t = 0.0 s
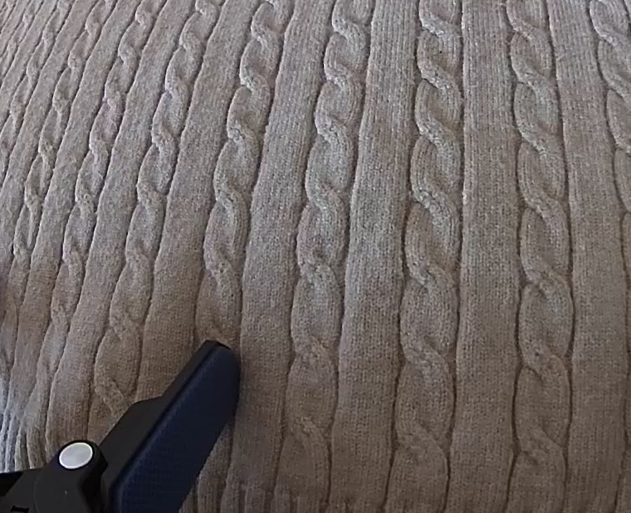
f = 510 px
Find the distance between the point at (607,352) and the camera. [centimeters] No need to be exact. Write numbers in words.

Ten centimetres.

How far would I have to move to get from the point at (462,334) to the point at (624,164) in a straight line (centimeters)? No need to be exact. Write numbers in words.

Six centimetres.

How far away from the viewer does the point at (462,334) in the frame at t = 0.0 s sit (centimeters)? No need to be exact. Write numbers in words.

Eleven centimetres.

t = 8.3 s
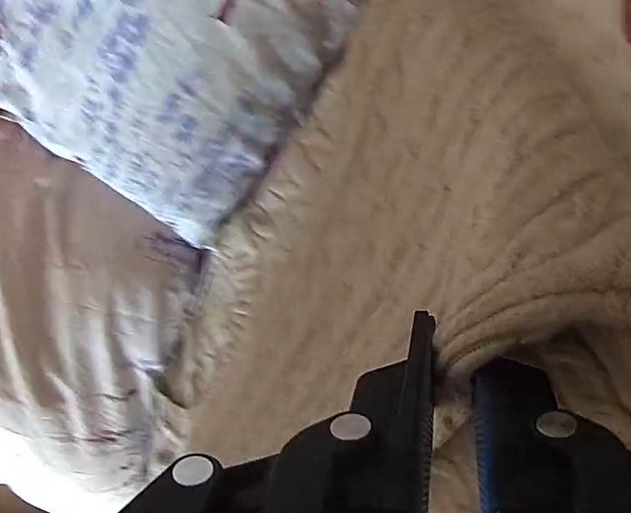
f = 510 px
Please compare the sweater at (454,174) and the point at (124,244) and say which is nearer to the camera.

The sweater at (454,174).

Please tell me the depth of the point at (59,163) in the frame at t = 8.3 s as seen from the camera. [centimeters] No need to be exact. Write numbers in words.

Thirty-one centimetres.

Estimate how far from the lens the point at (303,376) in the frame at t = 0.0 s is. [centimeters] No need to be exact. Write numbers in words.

Eleven centimetres.

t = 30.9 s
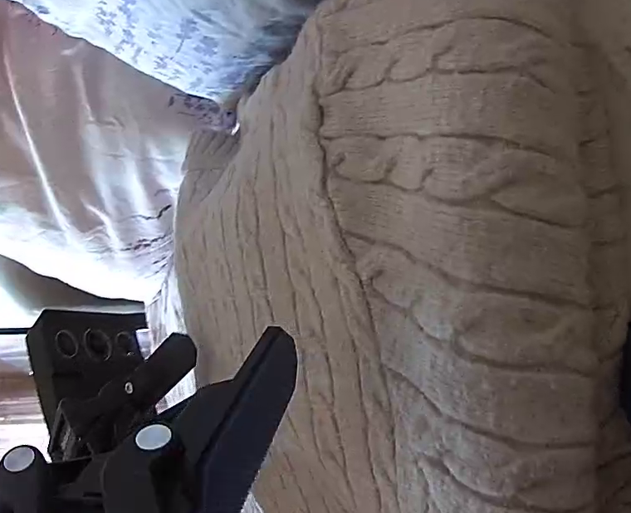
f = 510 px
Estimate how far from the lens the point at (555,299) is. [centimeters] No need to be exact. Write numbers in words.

Nine centimetres.

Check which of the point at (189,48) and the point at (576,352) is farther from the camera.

The point at (189,48).

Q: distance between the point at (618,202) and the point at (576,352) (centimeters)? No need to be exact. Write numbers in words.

Four centimetres.

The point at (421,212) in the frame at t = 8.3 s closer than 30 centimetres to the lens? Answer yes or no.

Yes.

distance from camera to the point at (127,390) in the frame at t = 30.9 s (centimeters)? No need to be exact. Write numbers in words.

Twenty-four centimetres.

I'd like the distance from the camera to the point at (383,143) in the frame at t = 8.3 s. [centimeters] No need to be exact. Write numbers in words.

Seventeen centimetres.

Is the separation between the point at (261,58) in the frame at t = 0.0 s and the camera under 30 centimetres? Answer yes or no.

Yes.

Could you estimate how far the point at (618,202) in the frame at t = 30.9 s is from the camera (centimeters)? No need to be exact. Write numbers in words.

Ten centimetres.

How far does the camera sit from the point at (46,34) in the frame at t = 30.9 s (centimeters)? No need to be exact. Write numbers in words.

Twenty-seven centimetres.

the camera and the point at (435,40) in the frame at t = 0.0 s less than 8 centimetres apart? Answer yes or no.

No.

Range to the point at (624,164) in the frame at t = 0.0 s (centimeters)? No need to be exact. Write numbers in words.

Eleven centimetres.

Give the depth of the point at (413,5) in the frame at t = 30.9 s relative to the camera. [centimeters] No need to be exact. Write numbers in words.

Eleven centimetres.

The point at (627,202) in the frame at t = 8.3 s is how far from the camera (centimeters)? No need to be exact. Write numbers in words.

Nine centimetres.

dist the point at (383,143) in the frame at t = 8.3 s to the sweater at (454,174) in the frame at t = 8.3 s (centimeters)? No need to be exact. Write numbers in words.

Four centimetres.

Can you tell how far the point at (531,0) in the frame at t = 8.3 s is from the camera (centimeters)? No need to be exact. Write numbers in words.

Fourteen centimetres.

